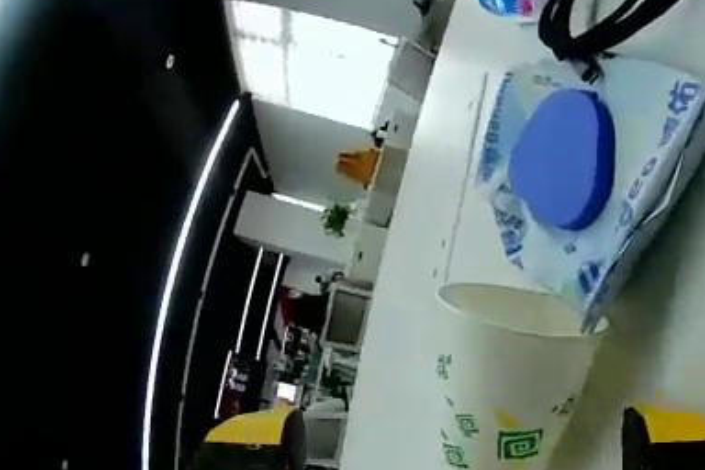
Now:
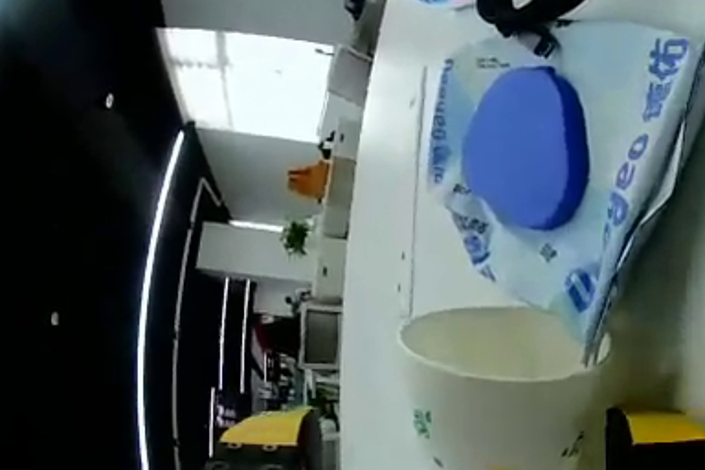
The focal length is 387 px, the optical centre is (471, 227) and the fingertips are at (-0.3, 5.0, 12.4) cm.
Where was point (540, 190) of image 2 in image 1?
[571, 195]
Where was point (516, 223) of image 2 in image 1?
[548, 222]
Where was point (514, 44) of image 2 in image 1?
[566, 68]
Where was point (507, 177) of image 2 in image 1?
[545, 182]
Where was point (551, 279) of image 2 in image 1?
[567, 269]
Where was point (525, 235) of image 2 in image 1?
[555, 233]
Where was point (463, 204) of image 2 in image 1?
[505, 202]
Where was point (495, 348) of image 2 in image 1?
[514, 312]
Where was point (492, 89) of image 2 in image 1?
[544, 103]
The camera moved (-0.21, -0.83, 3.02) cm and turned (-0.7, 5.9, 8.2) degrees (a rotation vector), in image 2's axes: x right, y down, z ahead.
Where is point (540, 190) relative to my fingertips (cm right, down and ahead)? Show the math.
Match in image 1: (571, 195)
Lens distortion: small
Without the rotation = (571, 195) rotated by (0.7, -5.9, -8.2) degrees = (524, 180)
Parallax in x = 524 - 540 = -16 px
Pixels from centre = 524 - 471 = 53 px
Depth = (focal length * move right - pixels from centre * move ahead) / parallax = (387 * (-0.21) - 53 * 3.02) / (-16) = (-81.27 - 160.06) / (-16) = -241.33 / (-16) = 15.1 cm
Right of the camera = (x - centre x) * depth / focal length = (540 - 471) * 15.1 / 387 = 2.7 cm
Down from the camera = (y - centre y) * depth / focal length = (190 - 227) * 15.1 / 387 = -1.4 cm
Offset = (right, down, depth) - fingertips = (2.7, -1.4, 15.1) - (-0.3, 5.0, 12.4) = (3.0, -6.4, 2.7) cm
Would closing now pinch that exact spot? no
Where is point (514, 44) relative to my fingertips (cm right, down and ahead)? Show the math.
Match in image 1: (566, 68)
Lens distortion: too large to triangulate
Estimated depth ≈ 19.0 cm
Right of the camera ≈ 2.3 cm
Down from the camera ≈ -9.8 cm
Offset = (right, down, depth) - fingertips = (2.3, -9.8, 19.0) - (-0.3, 5.0, 12.4) = (2.6, -14.8, 6.6) cm
Would closing now pinch that exact spot? no
